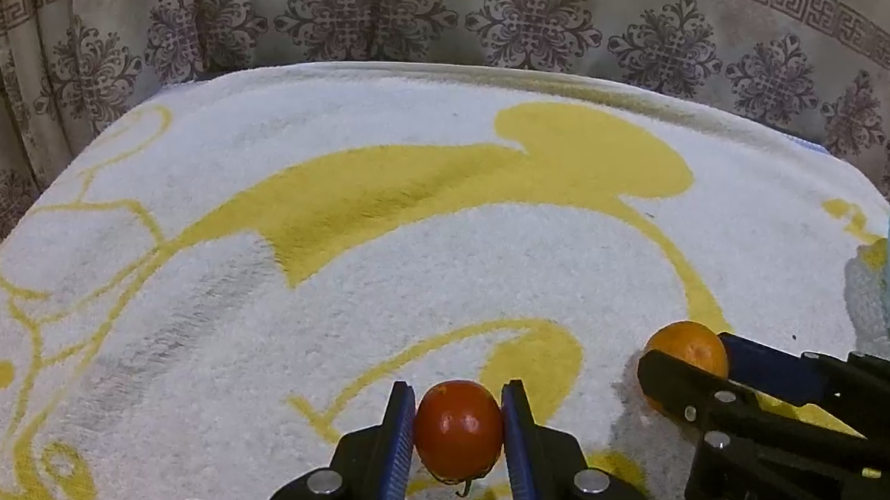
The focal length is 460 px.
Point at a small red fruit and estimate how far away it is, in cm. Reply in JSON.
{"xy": [459, 428], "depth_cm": 10.6}
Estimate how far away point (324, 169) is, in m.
0.253
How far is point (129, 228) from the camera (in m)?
0.210
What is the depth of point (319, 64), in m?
0.359
